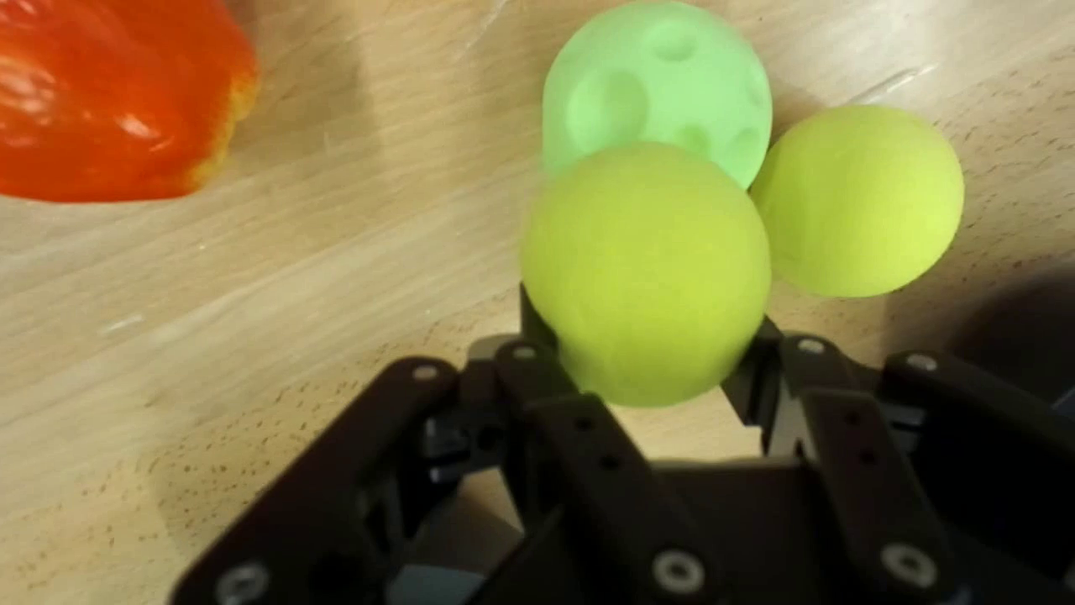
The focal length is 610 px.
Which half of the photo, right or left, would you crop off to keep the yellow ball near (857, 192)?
left
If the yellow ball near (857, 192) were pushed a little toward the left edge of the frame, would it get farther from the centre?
no
